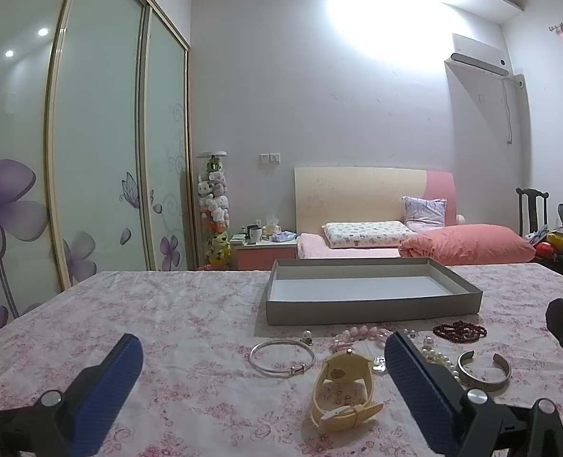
Question: Quick one: the point at (120, 220) nearer the lens than the point at (102, 244)? Format: JSON
Answer: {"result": false}

Question: Camera distance of the point at (421, 150) (feet)? Format: JSON
Answer: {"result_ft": 7.7}

Question: From the camera, how far is the point at (489, 291) (feet)? Format: JSON
Answer: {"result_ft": 1.4}

Question: The point at (149, 91) vs the point at (252, 216): is the first one nearer the camera? Format: JSON
Answer: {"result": true}

Question: distance from camera to the point at (395, 162) (feet)? Format: JSON
Answer: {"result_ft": 7.8}

Question: The point at (395, 162) from the point at (120, 220), distance (feet)? Format: JSON
Answer: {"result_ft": 7.1}

